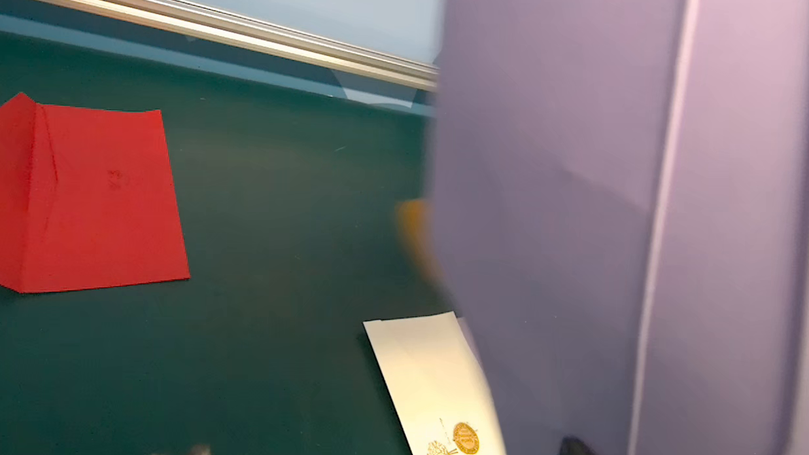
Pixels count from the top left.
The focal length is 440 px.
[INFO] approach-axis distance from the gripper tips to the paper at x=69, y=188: 27.1cm
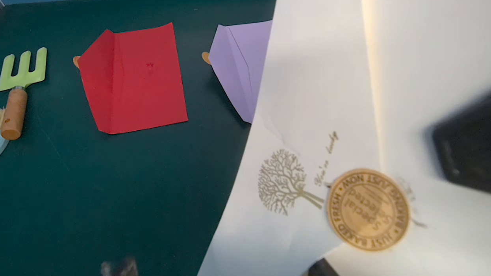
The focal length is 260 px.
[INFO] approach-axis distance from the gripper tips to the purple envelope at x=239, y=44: 40.1cm
